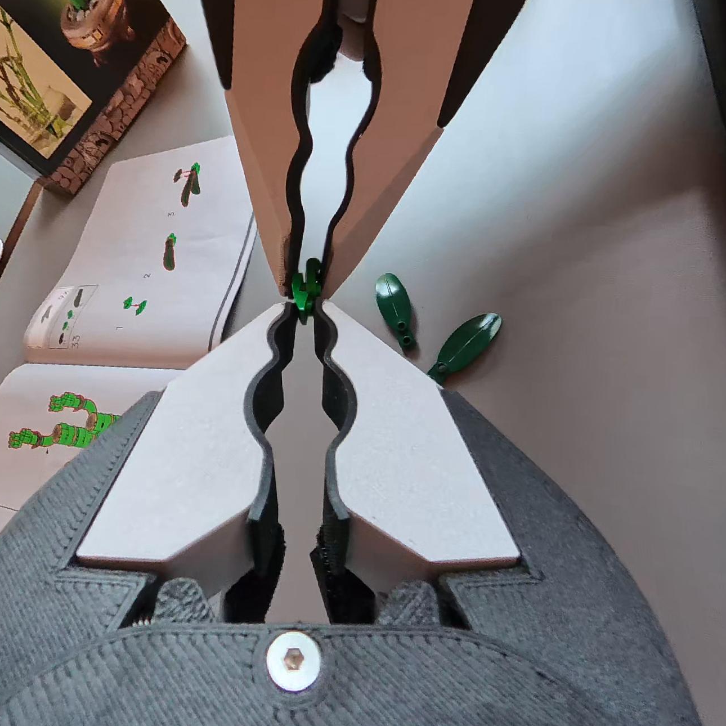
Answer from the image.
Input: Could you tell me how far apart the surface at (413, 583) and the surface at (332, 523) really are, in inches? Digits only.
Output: 0.6
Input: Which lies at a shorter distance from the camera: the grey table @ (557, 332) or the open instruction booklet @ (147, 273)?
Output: grey table
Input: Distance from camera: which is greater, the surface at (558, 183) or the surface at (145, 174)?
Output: surface at (145, 174)
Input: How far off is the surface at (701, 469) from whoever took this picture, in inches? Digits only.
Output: 6.9
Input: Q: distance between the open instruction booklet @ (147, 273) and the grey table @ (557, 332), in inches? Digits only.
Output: 10.2
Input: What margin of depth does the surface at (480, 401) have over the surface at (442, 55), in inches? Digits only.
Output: 3.3
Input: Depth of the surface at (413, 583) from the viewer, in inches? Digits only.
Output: 2.6
